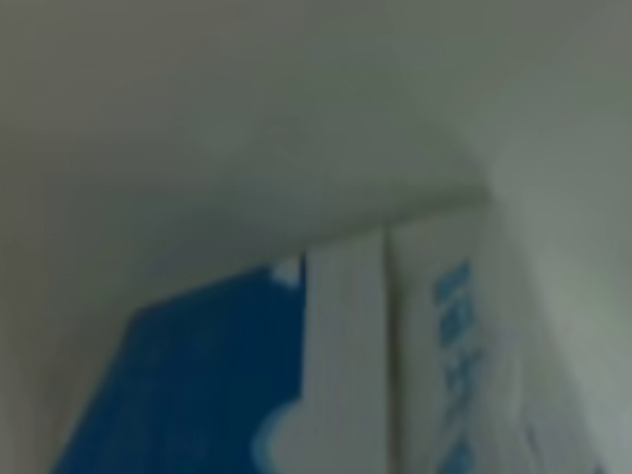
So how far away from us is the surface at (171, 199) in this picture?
That's 12.2 centimetres.
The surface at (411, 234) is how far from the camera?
Looks like 12.0 centimetres.
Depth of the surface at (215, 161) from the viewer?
Somewhere near 12.1 centimetres.
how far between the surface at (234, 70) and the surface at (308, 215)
About 1.5 centimetres apart.
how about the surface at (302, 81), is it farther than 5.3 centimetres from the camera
Yes.
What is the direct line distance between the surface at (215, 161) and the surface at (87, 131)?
Best guess: 1.2 centimetres.
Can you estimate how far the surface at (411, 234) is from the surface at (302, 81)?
About 1.7 centimetres, straight-line.
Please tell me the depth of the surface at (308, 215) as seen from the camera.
Estimated at 12.2 centimetres.
